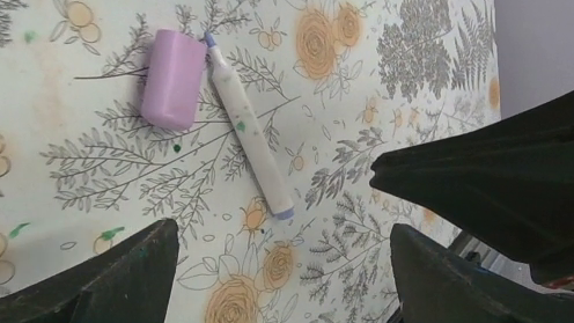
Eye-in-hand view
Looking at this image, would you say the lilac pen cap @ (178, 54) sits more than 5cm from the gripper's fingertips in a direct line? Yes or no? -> Yes.
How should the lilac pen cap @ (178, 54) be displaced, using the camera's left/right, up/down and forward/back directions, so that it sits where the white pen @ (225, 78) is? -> Right by 1.5cm, down by 0.2cm, forward by 3.7cm.
